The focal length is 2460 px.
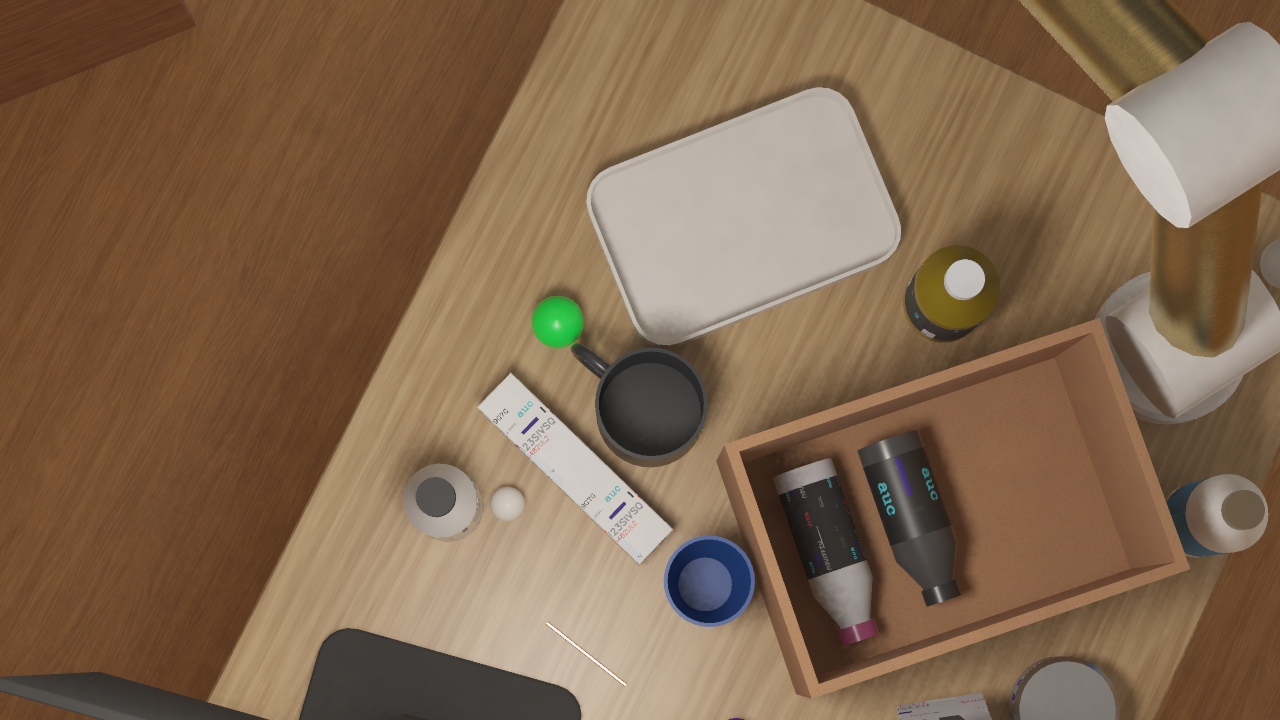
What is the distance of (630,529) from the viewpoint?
1.972 metres

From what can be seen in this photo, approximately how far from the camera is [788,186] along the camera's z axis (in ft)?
6.702

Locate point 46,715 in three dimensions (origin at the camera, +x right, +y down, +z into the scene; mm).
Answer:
(-639, 383, 2649)

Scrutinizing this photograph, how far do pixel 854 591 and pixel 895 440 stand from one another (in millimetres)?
125

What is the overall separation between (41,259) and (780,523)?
42.04 inches

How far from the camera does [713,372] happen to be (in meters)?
2.028

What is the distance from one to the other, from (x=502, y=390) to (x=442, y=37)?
0.852 meters

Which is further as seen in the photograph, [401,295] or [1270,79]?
[401,295]

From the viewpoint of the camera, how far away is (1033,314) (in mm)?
2035

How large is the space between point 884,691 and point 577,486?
30.1 cm

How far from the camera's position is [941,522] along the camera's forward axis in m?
1.965

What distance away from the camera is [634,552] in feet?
6.463

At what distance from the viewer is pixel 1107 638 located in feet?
6.576

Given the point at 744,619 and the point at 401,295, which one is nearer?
the point at 744,619

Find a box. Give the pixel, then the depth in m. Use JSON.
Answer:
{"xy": [575, 469], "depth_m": 1.977}

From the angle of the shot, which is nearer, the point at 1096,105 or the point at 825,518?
the point at 825,518

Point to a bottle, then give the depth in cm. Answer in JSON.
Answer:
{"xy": [913, 513], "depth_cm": 196.0}

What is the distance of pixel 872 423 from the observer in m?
2.020

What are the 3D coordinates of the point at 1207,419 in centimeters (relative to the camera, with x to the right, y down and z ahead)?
(46.7, 4.9, 202.5)
